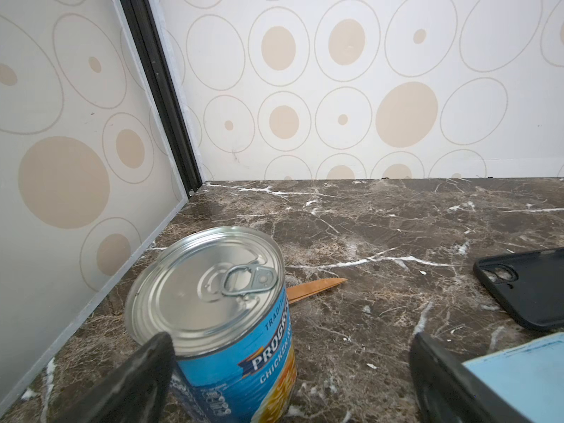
Operator: Which sits in front relative to the camera, the spot at pixel x=210, y=238 or the spot at pixel x=323, y=207?
Robot: Going with the spot at pixel x=210, y=238.
Operator: Quick one: the spot at pixel x=67, y=173 or the spot at pixel x=308, y=200, which is farther out from the camera?
Robot: The spot at pixel x=308, y=200 lies farther out.
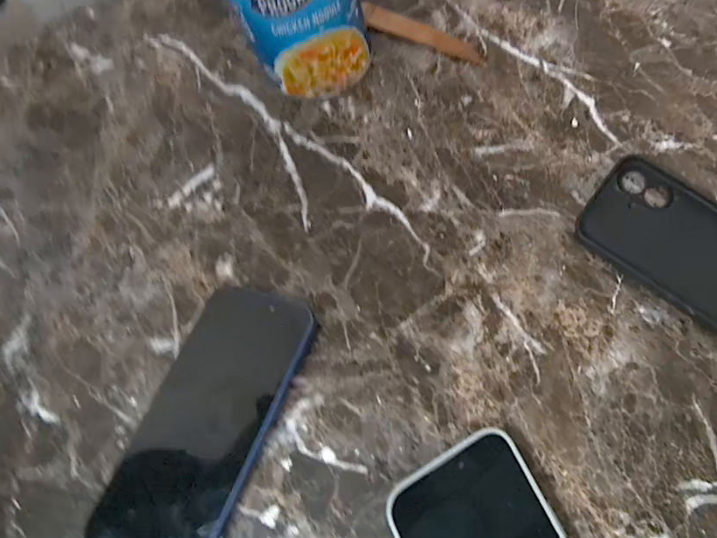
Operator: Quick one: the spot at pixel x=107, y=245 or the spot at pixel x=313, y=389, which is farther out from the camera?
Robot: The spot at pixel x=107, y=245 lies farther out.
